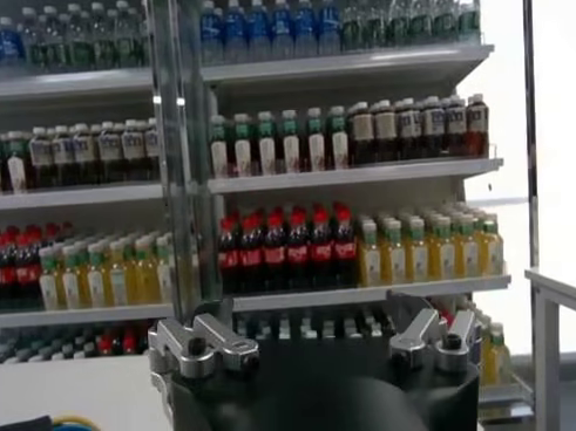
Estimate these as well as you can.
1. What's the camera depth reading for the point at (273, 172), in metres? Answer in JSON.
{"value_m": 1.18}
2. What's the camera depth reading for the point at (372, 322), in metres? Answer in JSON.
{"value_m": 1.24}
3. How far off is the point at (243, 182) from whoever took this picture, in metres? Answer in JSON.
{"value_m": 1.14}
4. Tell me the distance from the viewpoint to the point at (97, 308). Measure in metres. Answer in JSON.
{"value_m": 1.17}
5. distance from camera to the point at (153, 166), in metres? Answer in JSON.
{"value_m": 1.20}
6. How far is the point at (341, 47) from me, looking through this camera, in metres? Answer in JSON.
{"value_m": 1.20}
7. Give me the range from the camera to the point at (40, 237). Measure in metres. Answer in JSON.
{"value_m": 1.24}
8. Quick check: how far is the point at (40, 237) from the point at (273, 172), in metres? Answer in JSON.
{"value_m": 0.77}
